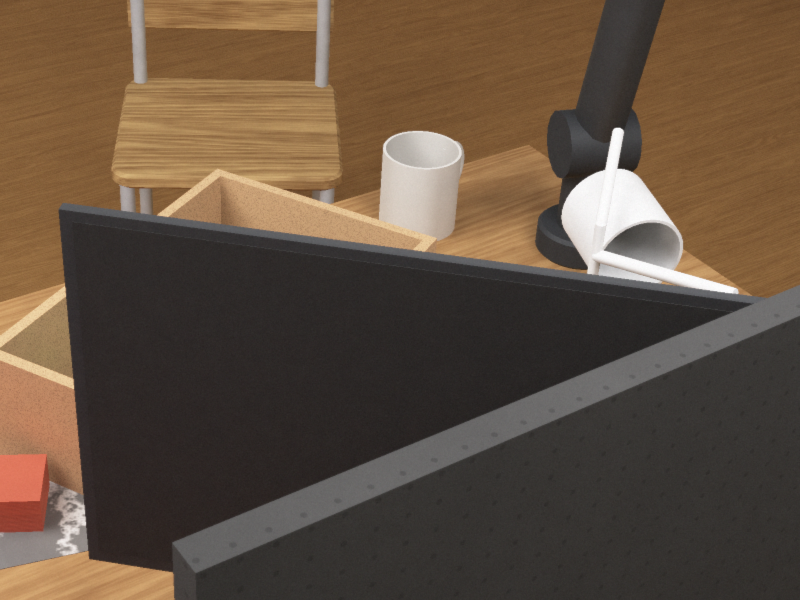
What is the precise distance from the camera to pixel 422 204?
1.630 meters

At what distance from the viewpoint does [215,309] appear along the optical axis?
95.7 cm

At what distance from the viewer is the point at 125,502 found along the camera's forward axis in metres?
1.070

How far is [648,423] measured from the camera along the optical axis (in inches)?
27.96

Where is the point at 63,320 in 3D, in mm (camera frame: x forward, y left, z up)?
(1332, 311, -19)

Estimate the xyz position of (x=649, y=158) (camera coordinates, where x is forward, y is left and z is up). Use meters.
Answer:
(3.842, -0.666, 0.378)

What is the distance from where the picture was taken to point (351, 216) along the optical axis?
1468 millimetres

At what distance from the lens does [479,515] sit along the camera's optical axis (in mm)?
664

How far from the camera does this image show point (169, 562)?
43.27 inches

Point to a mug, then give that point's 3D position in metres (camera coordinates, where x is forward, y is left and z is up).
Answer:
[421, 188], at (1.618, -0.024, 0.125)

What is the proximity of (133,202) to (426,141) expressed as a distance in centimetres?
119.2

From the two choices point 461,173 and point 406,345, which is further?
point 461,173

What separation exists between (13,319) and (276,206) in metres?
0.296

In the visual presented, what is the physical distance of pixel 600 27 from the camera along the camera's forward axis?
1472 millimetres

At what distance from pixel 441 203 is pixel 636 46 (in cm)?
30.1

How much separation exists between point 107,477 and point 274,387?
6.46 inches

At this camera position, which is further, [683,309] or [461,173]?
[461,173]

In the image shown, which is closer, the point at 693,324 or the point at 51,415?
the point at 693,324
